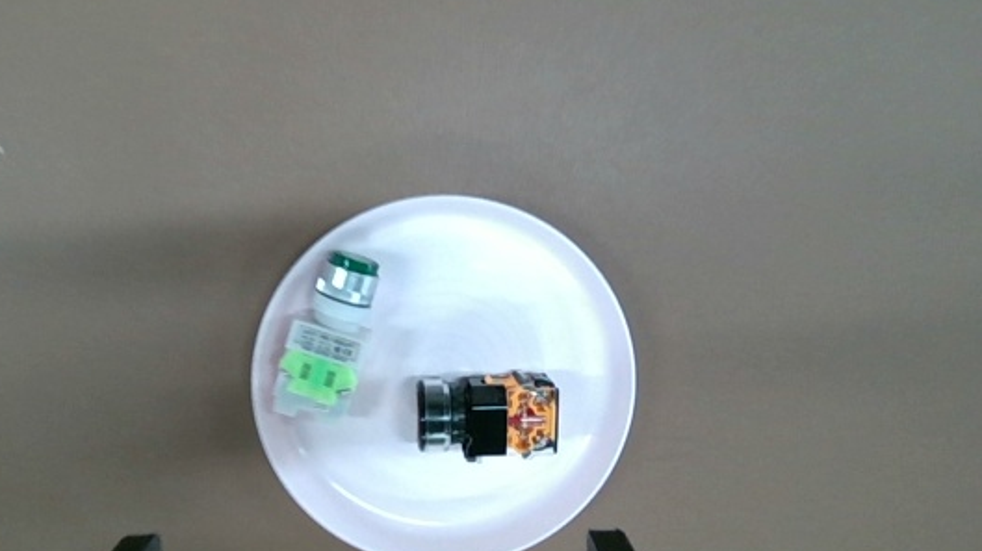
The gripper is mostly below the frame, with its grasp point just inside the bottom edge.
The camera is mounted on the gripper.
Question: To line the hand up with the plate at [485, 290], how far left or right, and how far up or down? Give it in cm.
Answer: 4.4 cm right; 3.4 cm up

